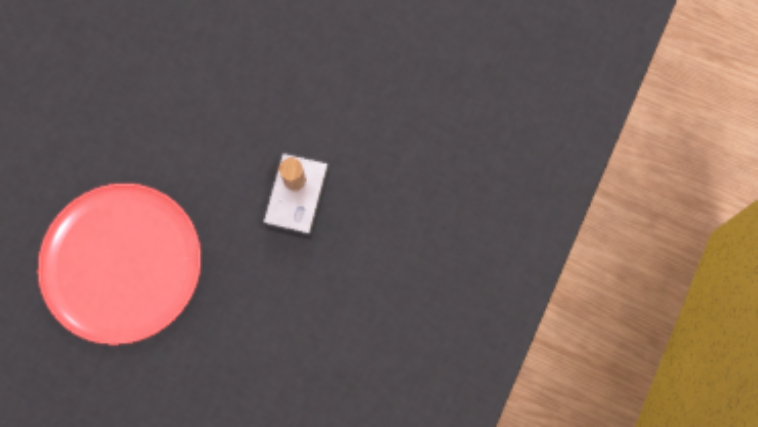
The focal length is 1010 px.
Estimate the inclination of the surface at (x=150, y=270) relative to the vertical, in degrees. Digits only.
90

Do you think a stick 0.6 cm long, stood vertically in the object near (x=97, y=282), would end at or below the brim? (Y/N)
Y

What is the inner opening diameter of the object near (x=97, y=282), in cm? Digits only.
15.3

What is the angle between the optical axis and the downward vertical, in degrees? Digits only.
14

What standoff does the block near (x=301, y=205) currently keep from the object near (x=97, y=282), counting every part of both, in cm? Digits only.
6.7

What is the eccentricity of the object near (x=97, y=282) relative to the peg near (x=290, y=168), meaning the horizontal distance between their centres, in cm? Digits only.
18.6

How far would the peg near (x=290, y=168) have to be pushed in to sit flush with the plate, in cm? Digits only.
3.7

